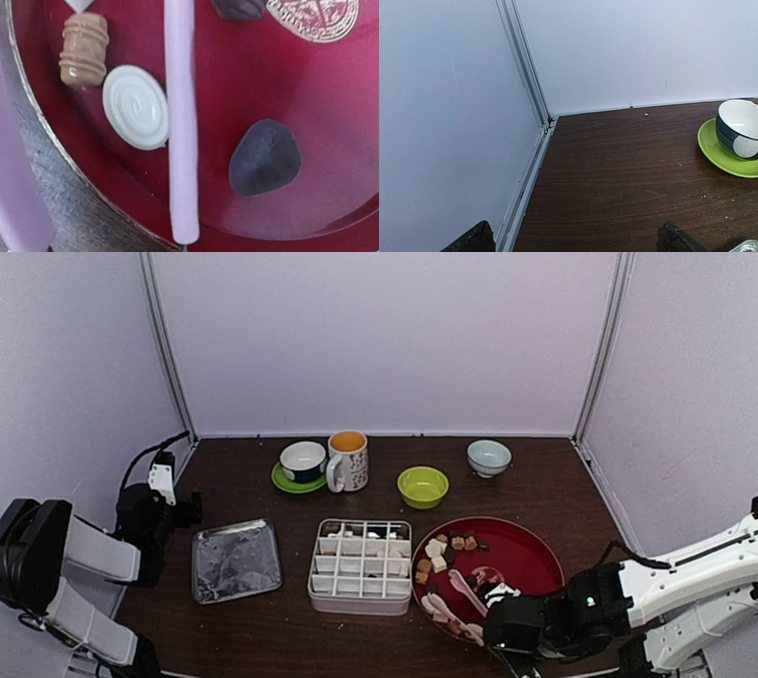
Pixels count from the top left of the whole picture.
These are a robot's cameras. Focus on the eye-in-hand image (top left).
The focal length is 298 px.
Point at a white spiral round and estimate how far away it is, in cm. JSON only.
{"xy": [135, 106], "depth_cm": 11.7}
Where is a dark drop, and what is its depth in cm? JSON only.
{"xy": [266, 158], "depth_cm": 11.7}
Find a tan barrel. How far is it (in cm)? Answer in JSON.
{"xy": [85, 49], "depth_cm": 11.3}
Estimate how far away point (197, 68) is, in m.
0.134
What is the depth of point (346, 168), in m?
0.146
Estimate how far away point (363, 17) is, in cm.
14.7
